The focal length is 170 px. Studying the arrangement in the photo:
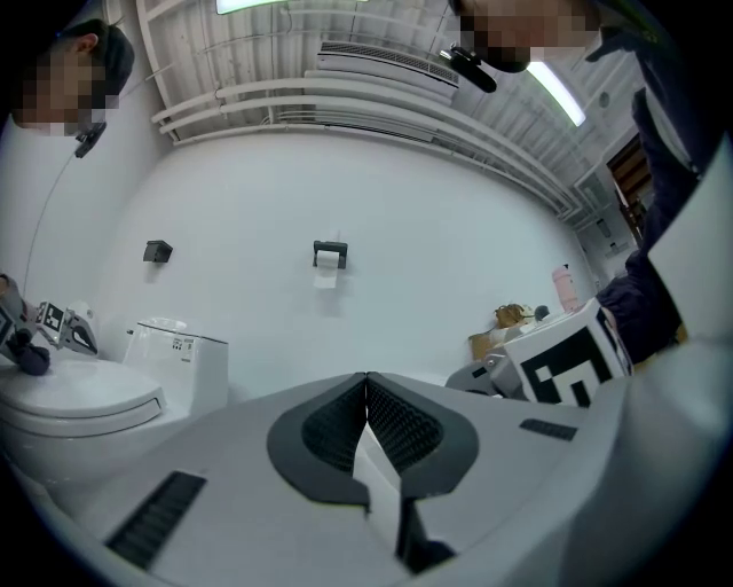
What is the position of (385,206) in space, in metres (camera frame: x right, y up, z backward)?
(0.137, 0.575, -1.102)

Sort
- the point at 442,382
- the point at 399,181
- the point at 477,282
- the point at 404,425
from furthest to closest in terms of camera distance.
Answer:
the point at 399,181
the point at 477,282
the point at 442,382
the point at 404,425

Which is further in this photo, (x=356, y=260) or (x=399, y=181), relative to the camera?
(x=399, y=181)

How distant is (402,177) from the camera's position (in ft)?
4.17

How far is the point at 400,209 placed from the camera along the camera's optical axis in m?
1.12

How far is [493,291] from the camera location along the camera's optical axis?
3.406 ft

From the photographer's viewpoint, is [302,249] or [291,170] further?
[291,170]

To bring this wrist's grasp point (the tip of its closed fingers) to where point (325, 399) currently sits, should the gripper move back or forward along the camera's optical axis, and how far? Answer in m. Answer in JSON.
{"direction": "back", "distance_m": 0.035}

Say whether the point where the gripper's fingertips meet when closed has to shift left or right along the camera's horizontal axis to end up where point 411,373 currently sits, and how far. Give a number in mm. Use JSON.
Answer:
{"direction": "right", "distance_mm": 215}

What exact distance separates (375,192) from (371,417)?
1312mm

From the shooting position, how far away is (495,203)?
1.47 metres

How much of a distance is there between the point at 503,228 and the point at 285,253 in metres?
1.84

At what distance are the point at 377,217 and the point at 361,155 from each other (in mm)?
769

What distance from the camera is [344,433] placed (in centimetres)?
8.1

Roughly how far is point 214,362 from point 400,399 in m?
0.64

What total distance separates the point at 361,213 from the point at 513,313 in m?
1.16

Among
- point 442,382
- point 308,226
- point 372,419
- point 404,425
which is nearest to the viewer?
point 404,425

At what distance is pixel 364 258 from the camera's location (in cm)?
93.4

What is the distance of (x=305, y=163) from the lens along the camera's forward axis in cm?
113.4

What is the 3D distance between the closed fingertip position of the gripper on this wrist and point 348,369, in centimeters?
68.9

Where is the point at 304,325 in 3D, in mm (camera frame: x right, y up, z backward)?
(-280, -154, -760)

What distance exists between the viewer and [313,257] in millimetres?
879

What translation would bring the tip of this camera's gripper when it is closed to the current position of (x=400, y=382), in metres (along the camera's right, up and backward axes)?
(0.012, 0.000, 0.017)

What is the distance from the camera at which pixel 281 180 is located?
1.03 m

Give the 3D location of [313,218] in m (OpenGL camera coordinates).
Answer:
(-0.311, 0.437, -0.965)

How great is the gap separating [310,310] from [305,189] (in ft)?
2.71

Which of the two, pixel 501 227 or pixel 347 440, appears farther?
pixel 501 227
